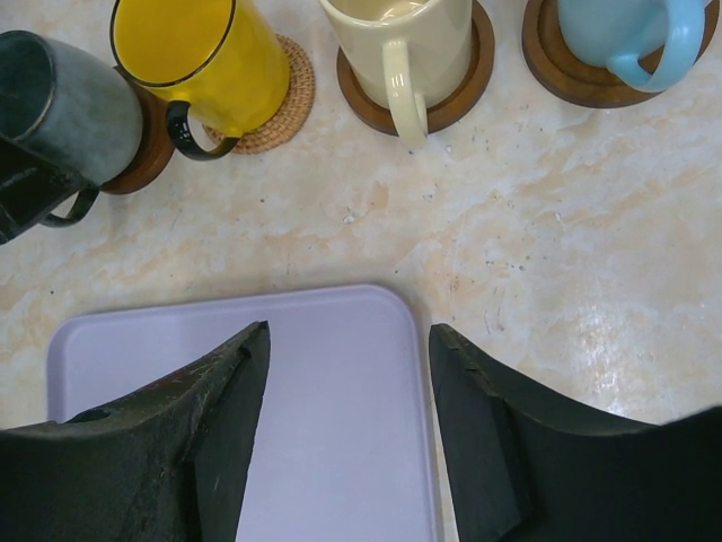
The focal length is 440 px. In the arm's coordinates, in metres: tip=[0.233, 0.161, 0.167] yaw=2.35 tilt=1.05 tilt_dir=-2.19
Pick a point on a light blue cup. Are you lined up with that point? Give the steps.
Light blue cup: at (607, 34)
Where the gripper would land if it went straight down: (418, 339)
Gap right in the picture: about 0.113 m
Gap up in the picture: about 0.160 m
Picture right, in the arm's axes = (cos(yaw), sin(yaw)) = (cos(2.35), sin(2.35)) = (-0.703, 0.711)
Picture up, in the arm's axes = (-sin(yaw), cos(yaw)) = (-0.711, -0.703)
Move = gap right * picture right + gap up * picture up = 0.113 * (-0.703, 0.711) + 0.160 * (-0.711, -0.703) = (-0.193, -0.032) m
New position = tip + move = (0.233, 0.161) + (-0.193, -0.032) = (0.040, 0.129) m
Length of the move = sqrt((-0.193)^2 + (-0.032)^2) = 0.196 m
Lined up (within 0.02 m)? 0.196 >= 0.02, so no
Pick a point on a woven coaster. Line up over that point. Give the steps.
Woven coaster: at (279, 130)
Where the gripper would land if it went straight down: (418, 339)
Gap right in the picture: about -0.099 m
Gap up in the picture: about 0.154 m
Picture right, in the arm's axes = (cos(yaw), sin(yaw)) = (cos(2.35), sin(2.35)) = (-0.703, 0.711)
Picture up, in the arm's axes = (-sin(yaw), cos(yaw)) = (-0.711, -0.703)
Move = gap right * picture right + gap up * picture up = -0.099 * (-0.703, 0.711) + 0.154 * (-0.711, -0.703) = (-0.040, -0.179) m
New position = tip + move = (0.233, 0.161) + (-0.040, -0.179) = (0.193, -0.018) m
Length of the move = sqrt((-0.040)^2 + (-0.179)^2) = 0.183 m
Lined up already (within 0.02 m)? 0.183 >= 0.02, so no
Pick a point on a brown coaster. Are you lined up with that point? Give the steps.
Brown coaster: at (580, 84)
Where the gripper would land if it went straight down: (418, 339)
Gap right in the picture: about 0.107 m
Gap up in the picture: about 0.158 m
Picture right, in the arm's axes = (cos(yaw), sin(yaw)) = (cos(2.35), sin(2.35)) = (-0.703, 0.711)
Picture up, in the arm's axes = (-sin(yaw), cos(yaw)) = (-0.711, -0.703)
Move = gap right * picture right + gap up * picture up = 0.107 * (-0.703, 0.711) + 0.158 * (-0.711, -0.703) = (-0.188, -0.035) m
New position = tip + move = (0.233, 0.161) + (-0.188, -0.035) = (0.045, 0.126) m
Length of the move = sqrt((-0.188)^2 + (-0.035)^2) = 0.191 m
Lined up (within 0.02 m)? 0.191 >= 0.02, so no
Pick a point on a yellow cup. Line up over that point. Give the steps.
Yellow cup: at (209, 57)
Where the gripper would land if it went straight down: (418, 339)
Gap right in the picture: about -0.102 m
Gap up in the picture: about 0.158 m
Picture right, in the arm's axes = (cos(yaw), sin(yaw)) = (cos(2.35), sin(2.35)) = (-0.703, 0.711)
Picture up, in the arm's axes = (-sin(yaw), cos(yaw)) = (-0.711, -0.703)
Move = gap right * picture right + gap up * picture up = -0.102 * (-0.703, 0.711) + 0.158 * (-0.711, -0.703) = (-0.041, -0.184) m
New position = tip + move = (0.233, 0.161) + (-0.041, -0.184) = (0.192, -0.023) m
Length of the move = sqrt((-0.041)^2 + (-0.184)^2) = 0.189 m
Lined up already (within 0.02 m)? 0.189 >= 0.02, so no
